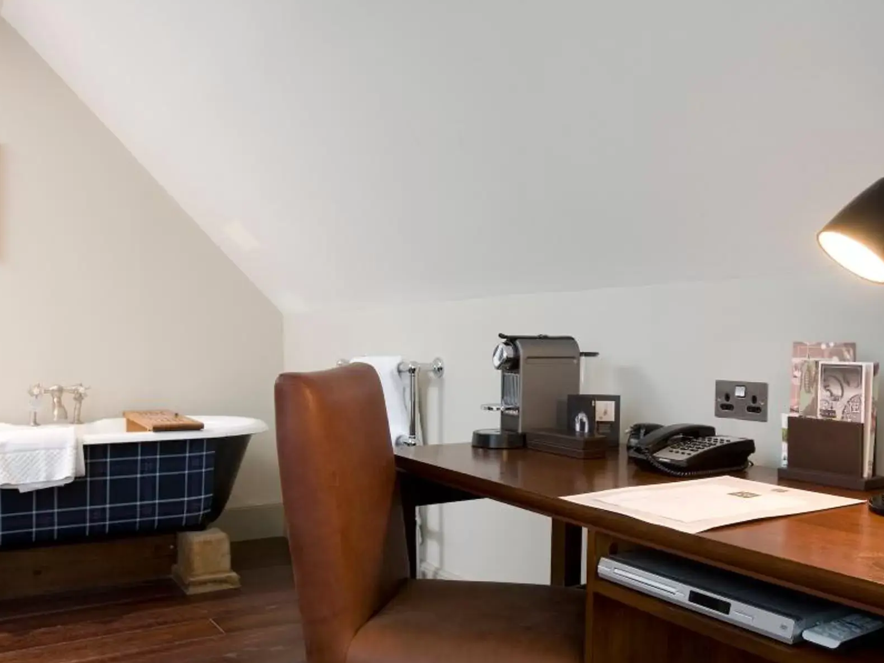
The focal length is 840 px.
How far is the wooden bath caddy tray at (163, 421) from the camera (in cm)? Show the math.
Opposite edges: (125, 424), (203, 423)
Physical size across the line of sight ≈ 33.4 cm
Apparent size = √((203 − 125)² + (424 − 423)²) = 78 px
Depth = focal length × physical size / apparent size = 840 × 33.4 / 78 = 359.7 cm
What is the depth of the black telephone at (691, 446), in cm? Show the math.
Opposite edges: (626, 449), (754, 451)
Physical size across the line of sight ≈ 26.3 cm
Apparent size = √((754 − 626)² + (451 − 449)²) = 128 px
Depth = focal length × physical size / apparent size = 840 × 26.3 / 128 = 172.6 cm
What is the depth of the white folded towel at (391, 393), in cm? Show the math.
Opposite edges: (359, 356), (404, 441)
Physical size across the line of sight ≈ 36.7 cm
Apparent size = √((404 − 359)² + (441 − 356)²) = 96 px
Depth = focal length × physical size / apparent size = 840 × 36.7 / 96 = 321.1 cm
